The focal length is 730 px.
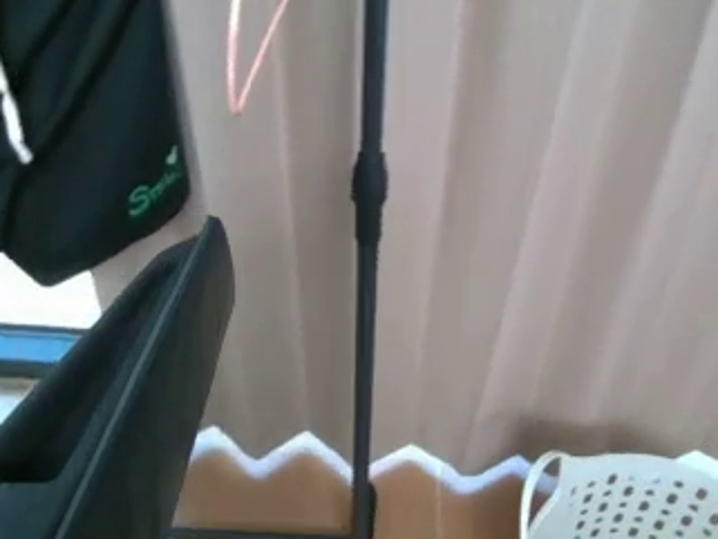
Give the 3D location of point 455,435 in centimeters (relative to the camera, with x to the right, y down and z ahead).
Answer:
(17.5, 29.6, 127.2)

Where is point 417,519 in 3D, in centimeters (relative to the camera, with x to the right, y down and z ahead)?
(10.8, 45.1, 128.2)

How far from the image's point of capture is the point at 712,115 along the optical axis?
0.826 metres

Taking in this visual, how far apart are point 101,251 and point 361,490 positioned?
1.447ft

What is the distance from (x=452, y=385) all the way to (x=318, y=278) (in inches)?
12.06

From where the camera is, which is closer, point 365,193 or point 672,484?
point 365,193

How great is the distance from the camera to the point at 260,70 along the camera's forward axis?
891 millimetres

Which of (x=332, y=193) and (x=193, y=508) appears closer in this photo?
(x=332, y=193)

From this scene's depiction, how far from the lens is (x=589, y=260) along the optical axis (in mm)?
1008

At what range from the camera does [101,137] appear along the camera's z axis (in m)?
0.793

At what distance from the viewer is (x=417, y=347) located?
3.938ft

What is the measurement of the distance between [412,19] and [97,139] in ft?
1.200

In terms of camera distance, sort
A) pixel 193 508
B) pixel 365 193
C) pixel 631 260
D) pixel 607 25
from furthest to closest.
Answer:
1. pixel 193 508
2. pixel 631 260
3. pixel 607 25
4. pixel 365 193

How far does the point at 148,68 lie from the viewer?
803mm

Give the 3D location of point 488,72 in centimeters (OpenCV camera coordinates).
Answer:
(15.7, -23.5, 85.3)

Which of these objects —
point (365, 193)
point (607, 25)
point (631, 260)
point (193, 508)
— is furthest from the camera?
point (193, 508)

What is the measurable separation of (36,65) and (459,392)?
797mm

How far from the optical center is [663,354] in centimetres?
110.2

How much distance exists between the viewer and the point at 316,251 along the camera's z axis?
41.91 inches

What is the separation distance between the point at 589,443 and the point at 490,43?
74.4 cm

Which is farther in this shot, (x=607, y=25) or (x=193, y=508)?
(x=193, y=508)

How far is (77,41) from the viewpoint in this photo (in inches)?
27.60

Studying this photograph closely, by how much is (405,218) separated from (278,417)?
1.620 ft
